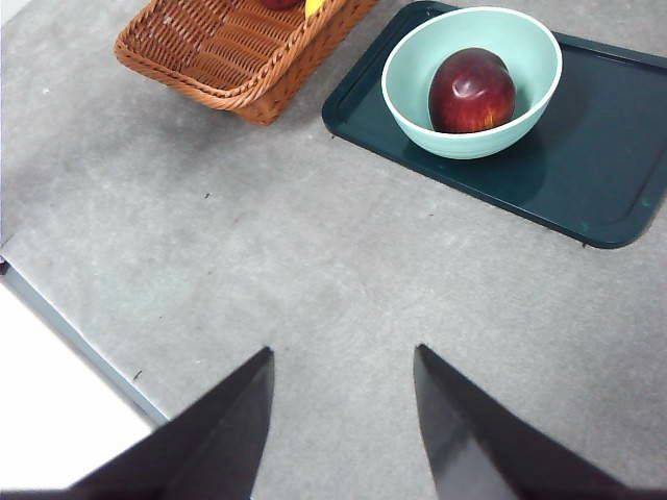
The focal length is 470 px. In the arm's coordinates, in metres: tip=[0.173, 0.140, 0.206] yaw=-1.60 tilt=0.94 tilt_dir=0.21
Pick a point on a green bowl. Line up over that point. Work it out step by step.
Green bowl: at (409, 107)
Going straight down, the gripper lands at: (436, 454)
Gap right in the image ≈ 0.006 m (measured in the arm's xy plane; from this camera angle, the point appears left of the landing spot)
Gap up in the image ≈ 0.241 m
Image right, in the arm's axes = (cos(yaw), sin(yaw)) = (cos(-1.60), sin(-1.60)) = (-0.029, -1.000)
Image up, in the arm's axes = (-sin(yaw), cos(yaw)) = (1.000, -0.029)
Move = gap right × image right + gap up × image up = 0.006 × (-0.029, -1.000) + 0.241 × (1.000, -0.029) = (0.241, -0.013) m
Target = tip + move = (0.173, 0.140) + (0.241, -0.013) = (0.414, 0.127) m
Length of the move = √(0.241² + (-0.013)²) = 0.241 m
Lined up already (within 0.02 m)? 0.241 ≥ 0.02, so no
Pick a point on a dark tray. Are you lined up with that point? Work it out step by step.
Dark tray: at (584, 176)
Going straight down, the gripper lands at: (436, 454)
Gap right in the image ≈ 0.118 m
Gap up in the image ≈ 0.175 m
Image right, in the arm's axes = (cos(yaw), sin(yaw)) = (cos(-1.60), sin(-1.60)) = (-0.029, -1.000)
Image up, in the arm's axes = (-sin(yaw), cos(yaw)) = (1.000, -0.029)
Move = gap right × image right + gap up × image up = 0.118 × (-0.029, -1.000) + 0.175 × (1.000, -0.029) = (0.172, -0.123) m
Target = tip + move = (0.173, 0.140) + (0.172, -0.123) = (0.345, 0.017) m
Length of the move = √(0.172² + (-0.123)²) = 0.211 m
Lined up (within 0.02 m)? 0.211 ≥ 0.02, so no
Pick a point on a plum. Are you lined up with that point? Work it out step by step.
Plum: at (471, 91)
Going straight down, the gripper lands at: (436, 454)
Gap right in the image ≈ 0.052 m
Gap up in the image ≈ 0.216 m
Image right, in the arm's axes = (cos(yaw), sin(yaw)) = (cos(-1.60), sin(-1.60)) = (-0.029, -1.000)
Image up, in the arm's axes = (-sin(yaw), cos(yaw)) = (1.000, -0.029)
Move = gap right × image right + gap up × image up = 0.052 × (-0.029, -1.000) + 0.216 × (1.000, -0.029) = (0.214, -0.058) m
Target = tip + move = (0.173, 0.140) + (0.214, -0.058) = (0.387, 0.082) m
Length of the move = √(0.214² + (-0.058)²) = 0.222 m
Lined up (within 0.02 m)? 0.222 ≥ 0.02, so no
